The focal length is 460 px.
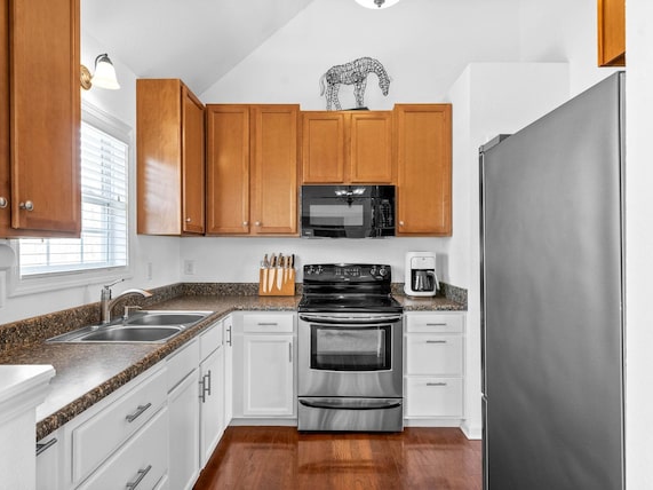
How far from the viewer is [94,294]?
2.32 metres

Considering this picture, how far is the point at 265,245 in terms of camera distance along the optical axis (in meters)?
3.71

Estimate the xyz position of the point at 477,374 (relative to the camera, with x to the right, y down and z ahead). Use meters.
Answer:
(0.98, 0.84, 2.95)

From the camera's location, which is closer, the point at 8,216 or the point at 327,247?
the point at 8,216

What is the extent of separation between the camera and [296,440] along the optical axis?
2.90m

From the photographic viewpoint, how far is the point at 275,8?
3.33 m

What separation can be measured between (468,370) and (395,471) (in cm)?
84

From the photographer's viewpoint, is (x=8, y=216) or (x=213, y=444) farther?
(x=213, y=444)

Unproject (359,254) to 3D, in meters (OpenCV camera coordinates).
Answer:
(0.27, 0.08, 3.71)

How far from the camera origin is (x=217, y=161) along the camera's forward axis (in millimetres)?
3386

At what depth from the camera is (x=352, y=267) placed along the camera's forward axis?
3.61 metres

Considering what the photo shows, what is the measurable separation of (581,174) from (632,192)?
6.1 inches

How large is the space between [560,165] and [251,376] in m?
2.56

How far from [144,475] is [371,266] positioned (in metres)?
2.33

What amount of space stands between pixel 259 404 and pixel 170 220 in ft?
4.39

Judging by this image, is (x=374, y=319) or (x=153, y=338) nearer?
(x=153, y=338)

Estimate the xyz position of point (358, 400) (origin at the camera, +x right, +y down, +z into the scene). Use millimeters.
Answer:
(210, 1013, 2979)

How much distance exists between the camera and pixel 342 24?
3684mm

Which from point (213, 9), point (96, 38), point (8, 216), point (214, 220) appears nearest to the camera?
point (8, 216)

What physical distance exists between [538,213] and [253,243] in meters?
2.91

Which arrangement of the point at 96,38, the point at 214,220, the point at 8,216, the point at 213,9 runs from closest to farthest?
the point at 8,216 → the point at 96,38 → the point at 213,9 → the point at 214,220

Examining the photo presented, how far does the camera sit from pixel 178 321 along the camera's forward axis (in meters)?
2.59

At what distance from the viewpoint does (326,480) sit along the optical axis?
243cm
